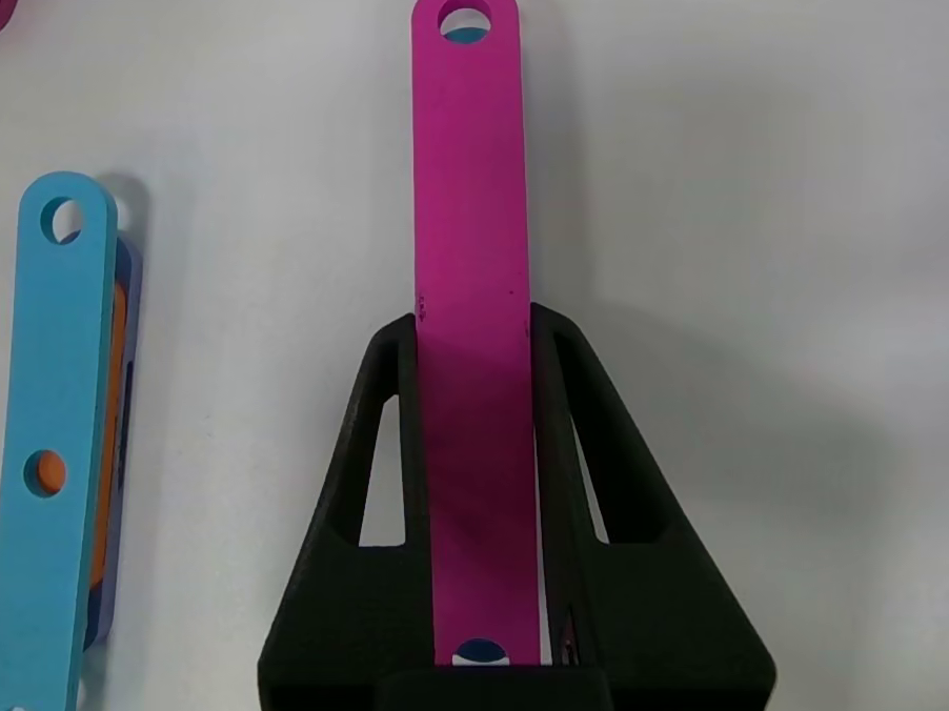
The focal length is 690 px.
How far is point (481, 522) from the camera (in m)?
0.120
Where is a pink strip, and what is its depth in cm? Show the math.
Pixel: (472, 186)
Edge pixels: (416, 325), (530, 318)
Size in the image = √((530 - 416)² + (325 - 318)²) = 114 px
True size ≈ 2.0 cm
Depth = focal length · true size / size in the image = 690 · 2.0 / 114 = 12.1 cm
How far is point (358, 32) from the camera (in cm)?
14.1
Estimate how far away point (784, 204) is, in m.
0.124
